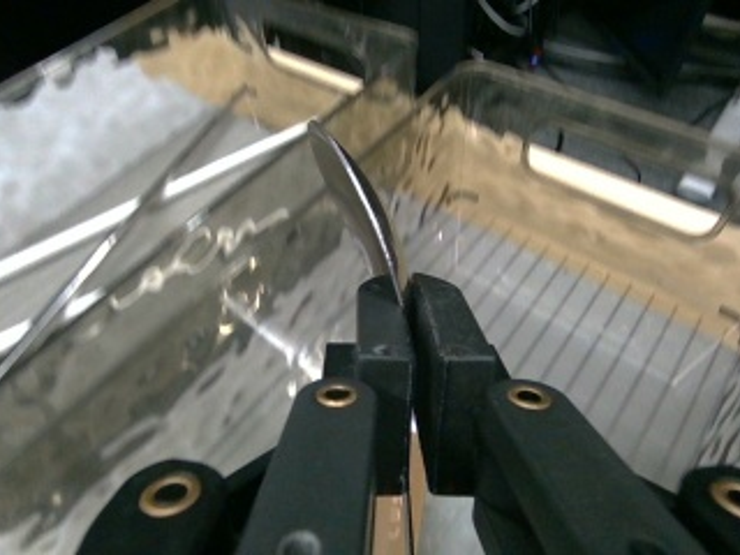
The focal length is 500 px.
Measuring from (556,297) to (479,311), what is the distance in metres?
0.04

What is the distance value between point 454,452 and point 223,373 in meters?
0.15

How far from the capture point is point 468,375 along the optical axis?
2.91 inches

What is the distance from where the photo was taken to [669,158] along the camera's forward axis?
192 mm

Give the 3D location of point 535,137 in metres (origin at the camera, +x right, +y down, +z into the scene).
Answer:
(0.073, -0.062, 0.226)

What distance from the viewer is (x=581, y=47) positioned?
1.46m

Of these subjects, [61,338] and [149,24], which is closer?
[61,338]

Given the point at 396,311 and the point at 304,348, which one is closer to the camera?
the point at 396,311

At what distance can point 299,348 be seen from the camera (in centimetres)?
22.1

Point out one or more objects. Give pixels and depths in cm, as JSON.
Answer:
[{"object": "thin metal utensil", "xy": [357, 190], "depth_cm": 11.1}]

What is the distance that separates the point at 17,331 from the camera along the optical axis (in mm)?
238

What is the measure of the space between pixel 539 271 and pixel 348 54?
152 mm

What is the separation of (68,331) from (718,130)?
1.49 metres

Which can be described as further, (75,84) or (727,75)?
(727,75)

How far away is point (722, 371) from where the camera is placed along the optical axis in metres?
0.21

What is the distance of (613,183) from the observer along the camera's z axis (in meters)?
0.23

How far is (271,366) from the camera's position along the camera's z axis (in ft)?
0.70

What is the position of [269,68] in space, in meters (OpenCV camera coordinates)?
(-0.064, -0.133, 0.318)
